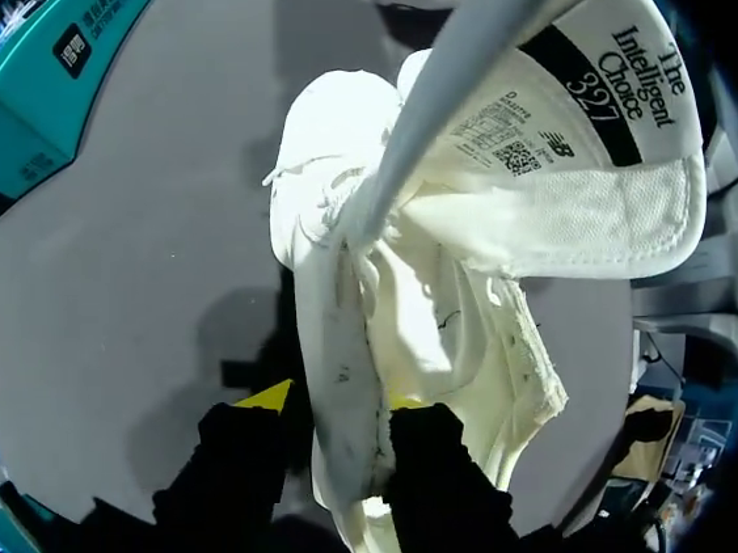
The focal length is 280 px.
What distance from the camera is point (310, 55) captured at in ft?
0.614

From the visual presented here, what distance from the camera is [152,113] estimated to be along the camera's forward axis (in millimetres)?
150

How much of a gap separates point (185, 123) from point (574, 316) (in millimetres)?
380

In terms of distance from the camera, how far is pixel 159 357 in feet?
0.448

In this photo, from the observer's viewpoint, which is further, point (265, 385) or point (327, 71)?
point (327, 71)

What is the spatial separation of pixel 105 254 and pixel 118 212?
33mm

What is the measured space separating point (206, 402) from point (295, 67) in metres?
0.268

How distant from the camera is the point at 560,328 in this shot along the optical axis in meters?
0.207

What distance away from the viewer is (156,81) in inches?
6.00

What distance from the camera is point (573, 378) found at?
207 mm

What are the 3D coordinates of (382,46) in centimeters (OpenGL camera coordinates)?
(2.0, 22.8, -20.6)

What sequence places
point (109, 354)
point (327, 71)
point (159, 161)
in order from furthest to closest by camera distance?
1. point (327, 71)
2. point (159, 161)
3. point (109, 354)

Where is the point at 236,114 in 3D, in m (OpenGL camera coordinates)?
(-0.097, 0.124, -0.167)

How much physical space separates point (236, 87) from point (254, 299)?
175mm

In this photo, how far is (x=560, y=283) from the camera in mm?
212

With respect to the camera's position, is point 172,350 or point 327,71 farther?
point 327,71

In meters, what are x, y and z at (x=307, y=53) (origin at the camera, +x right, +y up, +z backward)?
(-0.050, 0.204, -0.187)

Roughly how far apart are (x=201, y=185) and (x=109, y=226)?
8.4 centimetres

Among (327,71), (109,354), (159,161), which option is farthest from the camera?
(327,71)

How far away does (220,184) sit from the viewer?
6.27 inches

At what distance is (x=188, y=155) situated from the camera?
155 millimetres

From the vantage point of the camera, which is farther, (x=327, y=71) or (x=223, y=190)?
(x=327, y=71)

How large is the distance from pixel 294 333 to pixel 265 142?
0.435 feet
